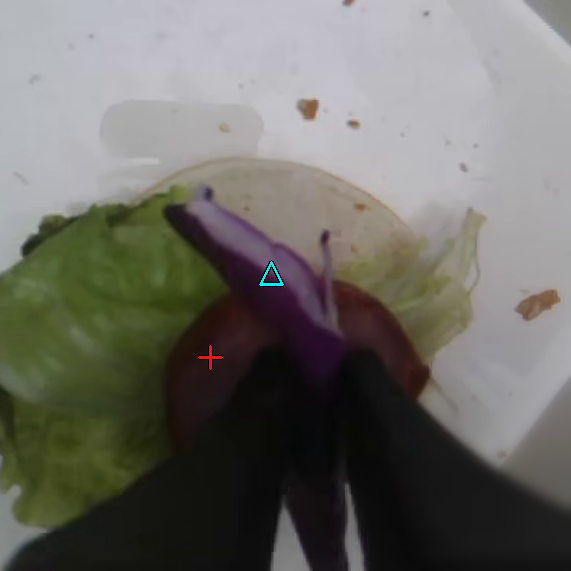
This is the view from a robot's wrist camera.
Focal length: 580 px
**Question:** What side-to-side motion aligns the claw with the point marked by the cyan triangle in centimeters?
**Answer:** 0.9cm left

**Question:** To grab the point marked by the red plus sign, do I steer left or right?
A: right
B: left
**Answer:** B

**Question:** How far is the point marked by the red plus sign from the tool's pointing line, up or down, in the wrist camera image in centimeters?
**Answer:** 0.8cm up

